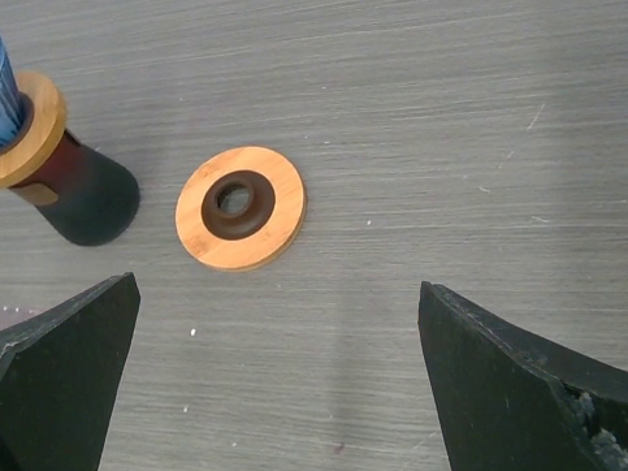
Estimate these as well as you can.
Could you estimate how far the spot at pixel (18, 363) is from the camera in cm? Use a full sentence. The camera sees the spot at pixel (18, 363) at a depth of 8.3 centimetres.
Which of the spot at pixel (497, 150) and the spot at pixel (42, 91) is at the greater distance from the camera? Use a full sentence. Of the spot at pixel (497, 150) and the spot at pixel (42, 91), the one sitting further away is the spot at pixel (497, 150).
Estimate the distance from the camera to the spot at pixel (473, 99). I need it in cm. Use a full sentence. Relative to the camera, the spot at pixel (473, 99) sits at a depth of 45.5 centimetres.
Along the optical axis, what's the offset from the spot at pixel (212, 186) to the spot at pixel (113, 113) in cm? Use a full sentence. The camera's distance to the spot at pixel (113, 113) is greater than its distance to the spot at pixel (212, 186) by 8.5 centimetres.
Tell me the distance from the viewpoint to the spot at pixel (222, 38). I need it in cm. Use a full sentence. From the lens, the spot at pixel (222, 38) is about 55.3 centimetres away.
